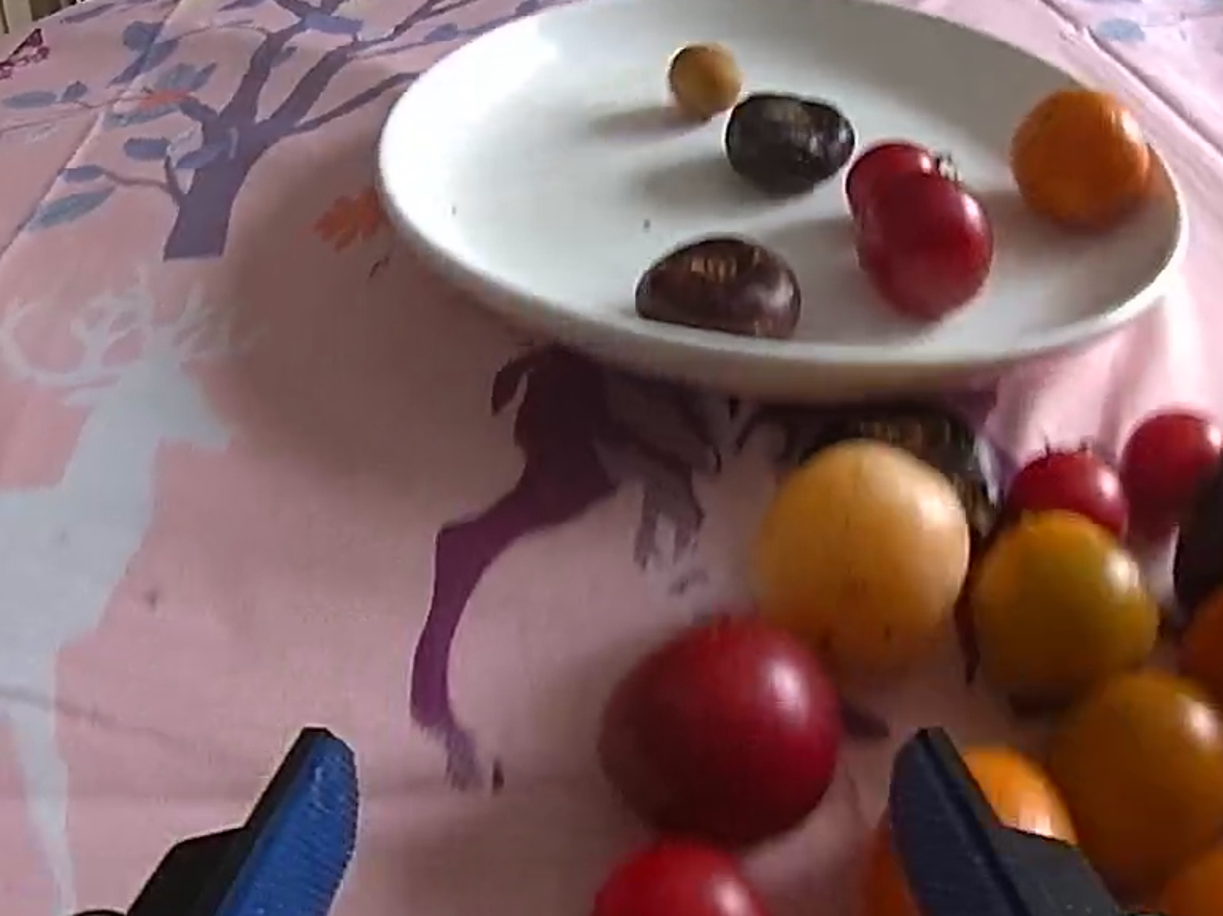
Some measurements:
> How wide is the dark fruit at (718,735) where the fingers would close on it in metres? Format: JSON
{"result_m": 0.039}
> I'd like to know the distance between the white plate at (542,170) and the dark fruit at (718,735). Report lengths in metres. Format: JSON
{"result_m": 0.227}
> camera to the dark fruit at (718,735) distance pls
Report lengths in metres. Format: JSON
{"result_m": 0.151}
